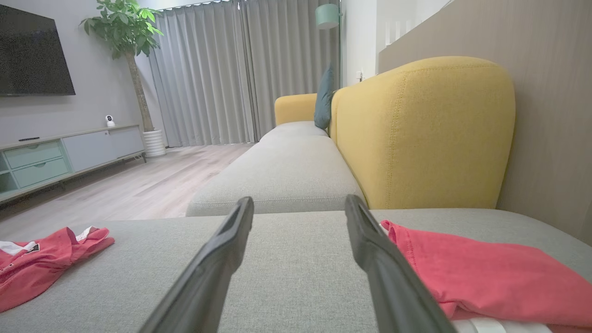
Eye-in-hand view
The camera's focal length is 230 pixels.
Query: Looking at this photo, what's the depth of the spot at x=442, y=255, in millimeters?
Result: roughly 263 millimeters
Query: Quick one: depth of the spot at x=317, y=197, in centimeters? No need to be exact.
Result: roughly 66 centimeters
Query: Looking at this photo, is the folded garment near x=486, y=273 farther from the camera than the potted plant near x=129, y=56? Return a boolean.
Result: false
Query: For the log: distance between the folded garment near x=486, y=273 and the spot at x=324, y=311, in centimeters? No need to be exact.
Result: roughly 18 centimeters
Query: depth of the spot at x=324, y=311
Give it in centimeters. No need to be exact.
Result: roughly 24 centimeters
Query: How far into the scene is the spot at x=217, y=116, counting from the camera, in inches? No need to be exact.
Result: roughly 148 inches
